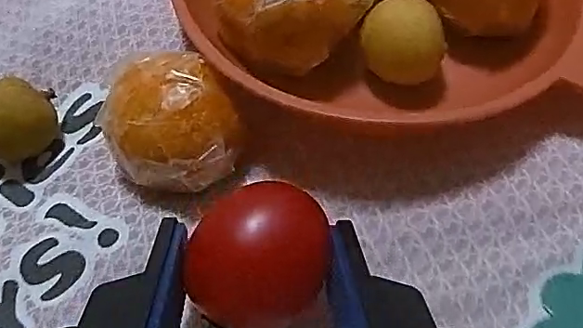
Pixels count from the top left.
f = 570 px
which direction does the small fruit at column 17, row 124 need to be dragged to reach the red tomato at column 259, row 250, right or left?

Right.

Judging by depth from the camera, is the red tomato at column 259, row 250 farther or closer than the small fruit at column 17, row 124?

Closer.

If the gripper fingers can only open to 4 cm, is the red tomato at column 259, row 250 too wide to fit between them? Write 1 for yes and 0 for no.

0

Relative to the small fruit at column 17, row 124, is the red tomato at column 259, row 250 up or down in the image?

Down.

